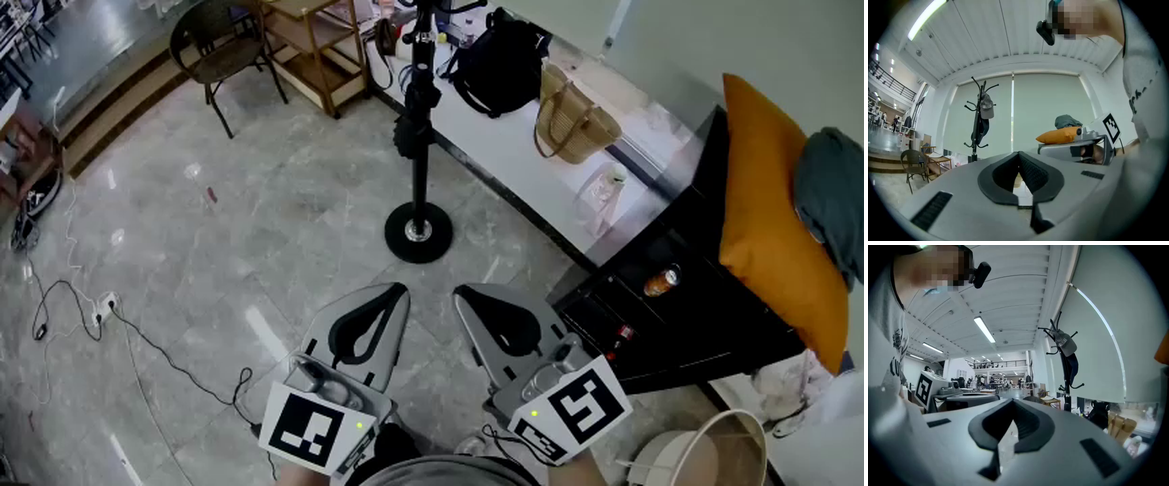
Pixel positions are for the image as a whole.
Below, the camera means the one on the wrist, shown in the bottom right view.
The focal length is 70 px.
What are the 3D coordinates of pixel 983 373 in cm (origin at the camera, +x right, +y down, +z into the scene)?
(-205.2, 56.0, 428.9)

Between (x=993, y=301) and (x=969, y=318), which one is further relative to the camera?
(x=969, y=318)

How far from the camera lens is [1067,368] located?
0.52m

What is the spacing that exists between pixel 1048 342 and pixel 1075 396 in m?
1.84

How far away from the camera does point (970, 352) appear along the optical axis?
11.966 feet

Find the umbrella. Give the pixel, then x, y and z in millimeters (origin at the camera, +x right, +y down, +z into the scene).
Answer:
(1071, 369), at (449, 33, 488)

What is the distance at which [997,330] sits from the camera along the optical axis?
7.917 feet

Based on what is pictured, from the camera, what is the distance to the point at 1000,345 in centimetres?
340.7

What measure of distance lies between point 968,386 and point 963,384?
1.058ft

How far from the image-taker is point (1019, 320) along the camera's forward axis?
6.721ft

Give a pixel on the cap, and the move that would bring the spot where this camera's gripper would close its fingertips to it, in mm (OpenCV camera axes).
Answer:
(1065, 345), offset (386, -200, 357)

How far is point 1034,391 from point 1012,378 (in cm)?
146.4

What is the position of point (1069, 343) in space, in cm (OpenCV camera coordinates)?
(40.6, -16.0, 44.6)

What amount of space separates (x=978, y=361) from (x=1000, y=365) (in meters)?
1.56

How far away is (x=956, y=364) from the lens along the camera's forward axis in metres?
3.85

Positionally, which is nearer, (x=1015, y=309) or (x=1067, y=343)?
(x=1067, y=343)

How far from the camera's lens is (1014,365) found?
4.04 metres

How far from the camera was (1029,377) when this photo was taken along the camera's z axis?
147.42 inches
